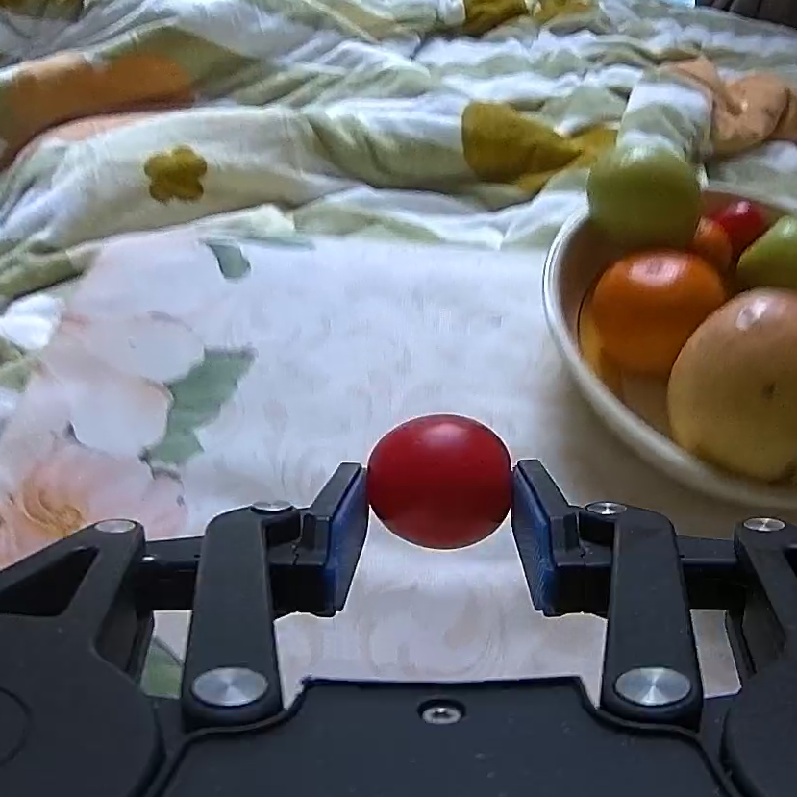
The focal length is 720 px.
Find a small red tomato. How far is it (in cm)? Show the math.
Position in the image: (437, 477)
Endpoints: (366, 481), (510, 481)
Apparent size = 510 − 366 = 144 px
Physical size ≈ 2.8 cm
Depth = focal length × physical size / apparent size = 720 × 2.8 / 144 = 14.0 cm
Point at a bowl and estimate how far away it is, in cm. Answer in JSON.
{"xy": [582, 251], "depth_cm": 31.5}
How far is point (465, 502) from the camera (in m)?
0.134
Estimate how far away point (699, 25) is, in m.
1.076
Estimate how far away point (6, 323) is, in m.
0.545
